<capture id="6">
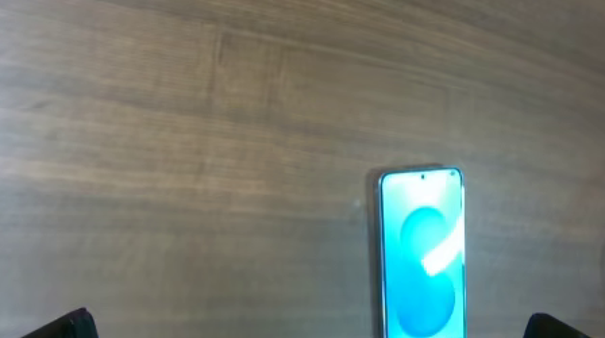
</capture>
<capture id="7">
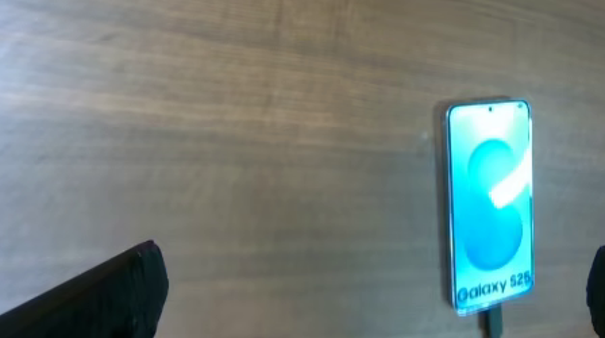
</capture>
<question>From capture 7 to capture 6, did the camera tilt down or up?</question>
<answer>Up</answer>
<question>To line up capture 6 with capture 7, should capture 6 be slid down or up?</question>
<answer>Up</answer>
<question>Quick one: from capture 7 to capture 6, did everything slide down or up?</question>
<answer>Down</answer>
